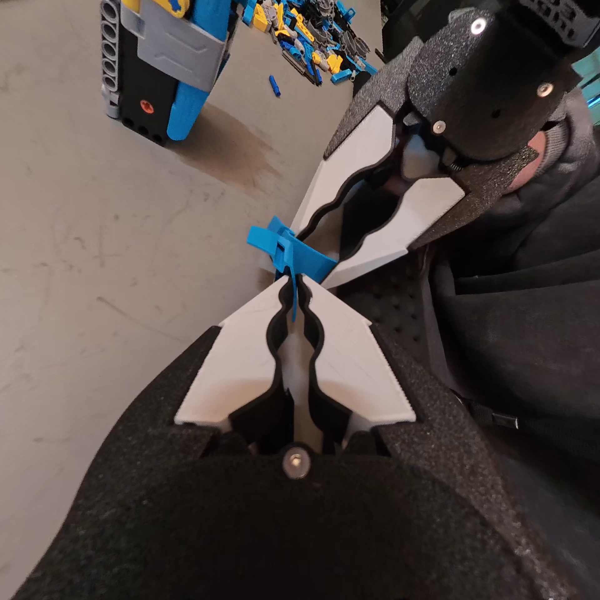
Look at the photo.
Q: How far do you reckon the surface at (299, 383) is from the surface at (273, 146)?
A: 208 mm.
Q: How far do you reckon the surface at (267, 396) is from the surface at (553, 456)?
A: 246 mm.
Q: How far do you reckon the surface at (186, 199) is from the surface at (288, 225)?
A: 78 mm.
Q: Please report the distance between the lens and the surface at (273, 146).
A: 231 mm.
